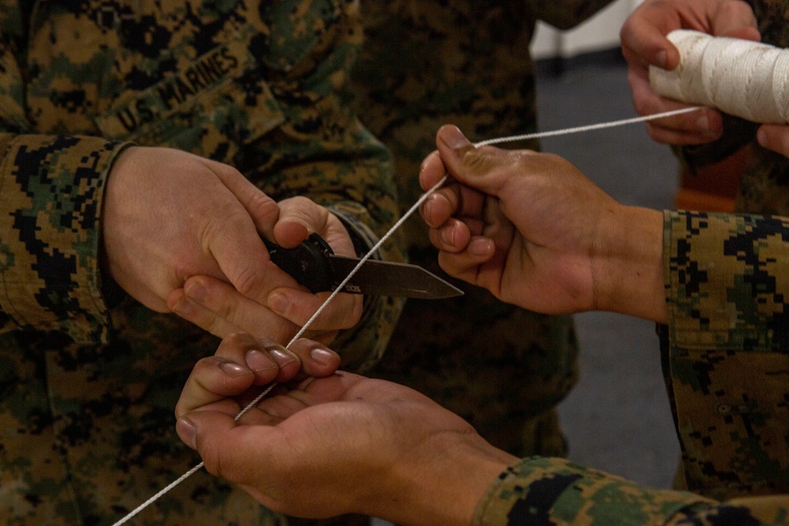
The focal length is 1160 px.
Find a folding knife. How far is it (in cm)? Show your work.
Location: (364, 281)
Edge pixels: (270, 255), (462, 293)
Size in pixels = √((462 − 270)² + (293 − 255)²) = 196 px
Physical size ≈ 13.0 cm
Distance = focal length × physical size / size in pixels = 1160 × 13.0 / 196 = 76.9 cm
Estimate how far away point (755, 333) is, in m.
0.73
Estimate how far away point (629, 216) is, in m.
0.81
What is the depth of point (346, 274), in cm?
77.4
